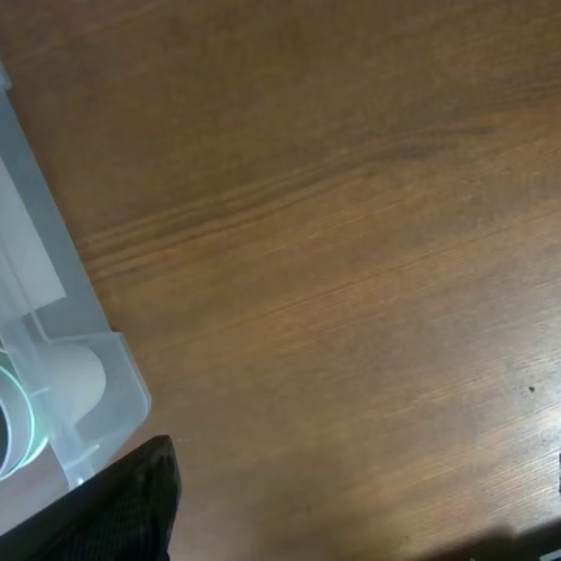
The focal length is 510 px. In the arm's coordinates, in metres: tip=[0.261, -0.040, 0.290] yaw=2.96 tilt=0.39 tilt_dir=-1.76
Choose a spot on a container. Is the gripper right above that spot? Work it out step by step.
Container: pixel (14, 324)
Spot straight below the gripper: (359, 308)
Error right in the image ~ -0.181 m
Error up in the image ~ 0.002 m
Image right, in the arm's axes = (cos(yaw), sin(yaw)) = (cos(2.96), sin(2.96)) = (-0.984, 0.181)
Image up, in the arm's axes = (-sin(yaw), cos(yaw)) = (-0.181, -0.984)
Move = error right * image right + error up * image up = -0.181 * (-0.984, 0.181) + 0.002 * (-0.181, -0.984) = (0.178, -0.035) m
Target = tip + move = (0.261, -0.040) + (0.178, -0.035) = (0.439, -0.075) m
Distance to move = sqrt(0.178**2 + (-0.035)**2) = 0.181 m
Lined up (within 0.02 m)? 0.181 >= 0.02, so no
